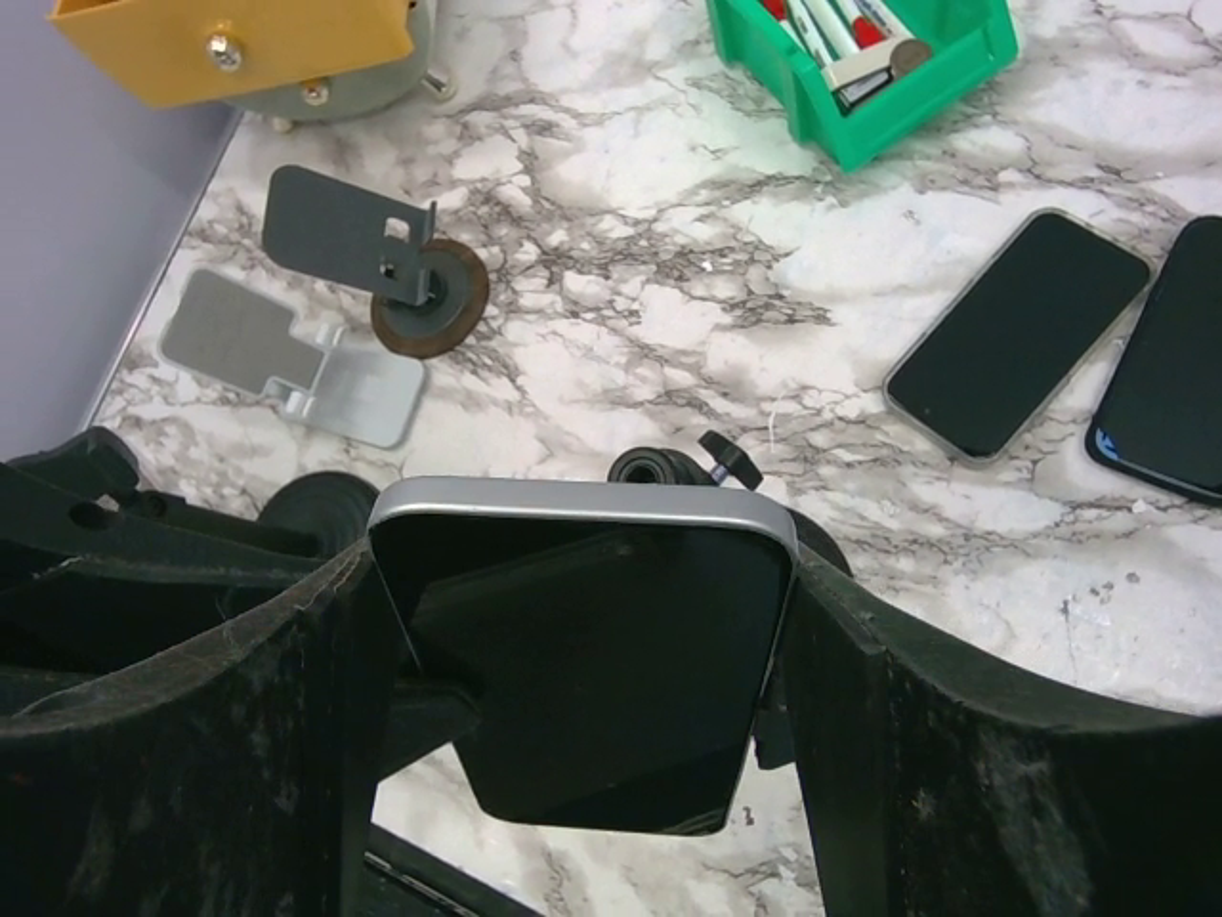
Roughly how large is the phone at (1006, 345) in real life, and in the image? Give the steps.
Actual span ≈ 14.8 cm
Endpoints: (928, 433), (1102, 238)
Span in the image = √((1102 − 928)² + (433 − 238)²) = 261 px
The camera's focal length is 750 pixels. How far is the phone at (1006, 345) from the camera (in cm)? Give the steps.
Depth = focal length × actual span / span in the image = 750 × 14.8 / 261 = 42.5 cm
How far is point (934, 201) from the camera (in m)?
0.456
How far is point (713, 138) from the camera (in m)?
0.514
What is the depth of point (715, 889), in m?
0.390
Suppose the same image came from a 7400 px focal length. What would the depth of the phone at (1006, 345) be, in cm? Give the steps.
Depth = focal length × actual span / span in the image = 7400 × 14.8 / 261 = 419.6 cm
